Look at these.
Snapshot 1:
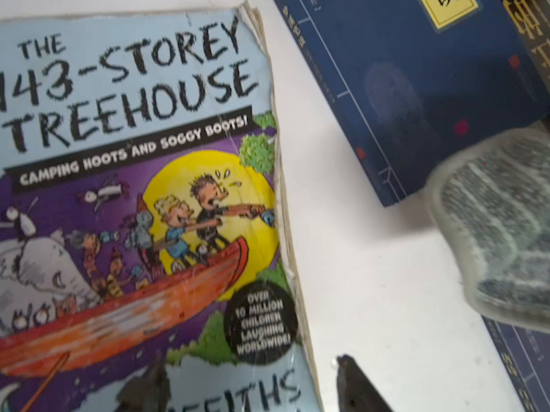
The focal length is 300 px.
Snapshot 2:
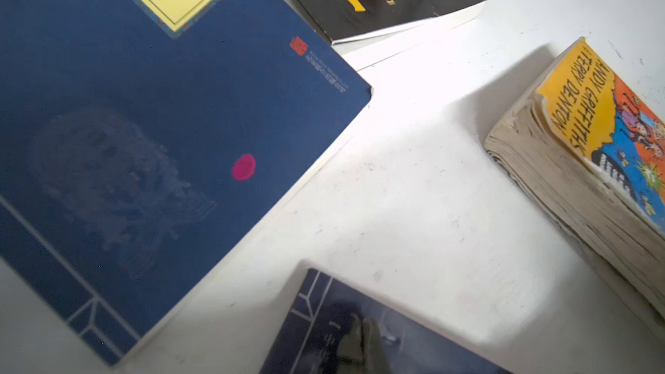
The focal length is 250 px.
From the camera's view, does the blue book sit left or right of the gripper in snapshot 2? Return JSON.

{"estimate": "left"}

